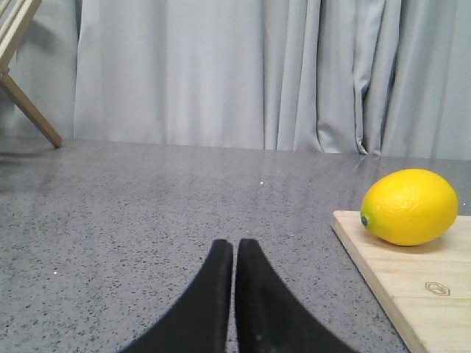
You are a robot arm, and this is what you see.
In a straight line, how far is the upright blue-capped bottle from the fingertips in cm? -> This photo doesn't show any upright blue-capped bottle.
